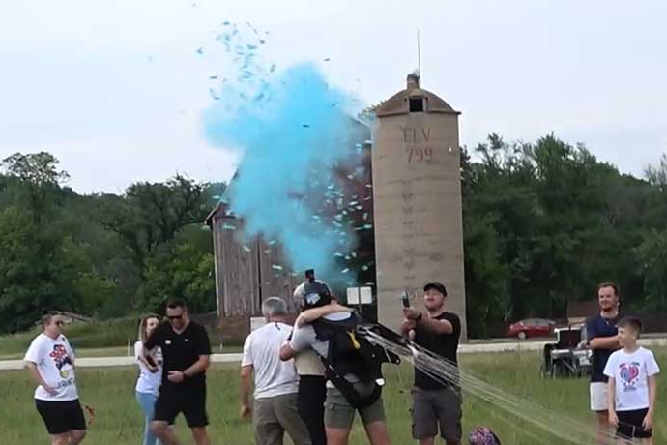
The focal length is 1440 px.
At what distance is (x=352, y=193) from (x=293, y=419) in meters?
21.6

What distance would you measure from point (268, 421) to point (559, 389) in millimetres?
12573

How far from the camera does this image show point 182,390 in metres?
13.7

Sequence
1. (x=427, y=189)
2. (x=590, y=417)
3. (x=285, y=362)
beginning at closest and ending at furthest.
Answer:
(x=285, y=362) < (x=590, y=417) < (x=427, y=189)

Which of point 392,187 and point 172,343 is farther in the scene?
point 392,187

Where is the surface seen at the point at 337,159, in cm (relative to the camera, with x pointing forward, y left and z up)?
(2555, -8, 112)

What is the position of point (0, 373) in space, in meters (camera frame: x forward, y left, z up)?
(39.03, 9.09, -4.13)

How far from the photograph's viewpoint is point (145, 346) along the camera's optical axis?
14179mm

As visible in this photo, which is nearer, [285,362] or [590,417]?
[285,362]

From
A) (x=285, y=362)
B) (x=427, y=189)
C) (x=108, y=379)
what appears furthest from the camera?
(x=427, y=189)

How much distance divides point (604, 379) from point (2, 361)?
39152 millimetres

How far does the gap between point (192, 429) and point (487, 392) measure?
2.87 m

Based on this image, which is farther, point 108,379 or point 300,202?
point 108,379

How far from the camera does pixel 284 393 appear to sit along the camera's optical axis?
12752mm

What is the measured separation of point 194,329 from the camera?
13.9 metres

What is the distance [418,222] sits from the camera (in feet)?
136

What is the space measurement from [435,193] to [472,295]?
3766 centimetres

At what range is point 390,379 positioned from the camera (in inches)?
955

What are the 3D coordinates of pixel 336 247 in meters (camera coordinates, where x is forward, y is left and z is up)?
(29.87, -0.07, -0.51)

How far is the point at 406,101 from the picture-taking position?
41545 mm

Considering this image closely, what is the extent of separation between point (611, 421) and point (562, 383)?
549 inches

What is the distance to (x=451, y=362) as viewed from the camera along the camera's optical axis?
1348 cm

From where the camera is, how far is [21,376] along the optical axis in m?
36.6
